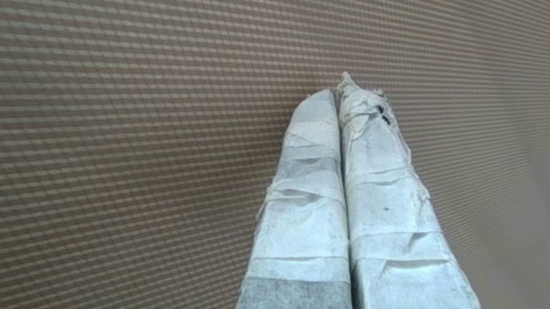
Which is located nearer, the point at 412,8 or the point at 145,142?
the point at 145,142

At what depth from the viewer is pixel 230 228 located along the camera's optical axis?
15.5cm

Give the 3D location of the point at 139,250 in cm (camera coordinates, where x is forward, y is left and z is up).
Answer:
(13.6, 3.4, -2.4)

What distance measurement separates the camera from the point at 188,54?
0.420 ft

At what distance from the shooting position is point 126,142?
0.12 m

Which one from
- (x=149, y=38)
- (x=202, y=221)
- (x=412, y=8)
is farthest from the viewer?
(x=412, y=8)

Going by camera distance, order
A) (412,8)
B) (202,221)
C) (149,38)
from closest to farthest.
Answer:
1. (149,38)
2. (202,221)
3. (412,8)

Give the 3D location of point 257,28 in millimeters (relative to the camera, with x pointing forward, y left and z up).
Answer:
(140, 4, 33)

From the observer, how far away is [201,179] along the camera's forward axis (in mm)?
142

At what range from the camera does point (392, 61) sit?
7.13 inches

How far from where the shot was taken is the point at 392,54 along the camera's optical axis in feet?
0.59

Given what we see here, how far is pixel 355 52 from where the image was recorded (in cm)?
16.8

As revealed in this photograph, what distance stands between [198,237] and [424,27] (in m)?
0.11

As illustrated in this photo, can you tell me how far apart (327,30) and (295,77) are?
17 millimetres

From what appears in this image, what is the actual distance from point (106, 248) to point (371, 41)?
0.331 ft

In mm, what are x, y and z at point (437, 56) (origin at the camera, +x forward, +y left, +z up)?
(198, -61, 37)

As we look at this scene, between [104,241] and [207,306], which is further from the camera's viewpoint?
[207,306]

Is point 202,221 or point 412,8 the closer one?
point 202,221

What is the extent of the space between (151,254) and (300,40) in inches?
2.78

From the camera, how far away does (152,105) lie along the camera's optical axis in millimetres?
125

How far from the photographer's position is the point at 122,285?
0.14 m

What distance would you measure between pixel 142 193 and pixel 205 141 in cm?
2.0
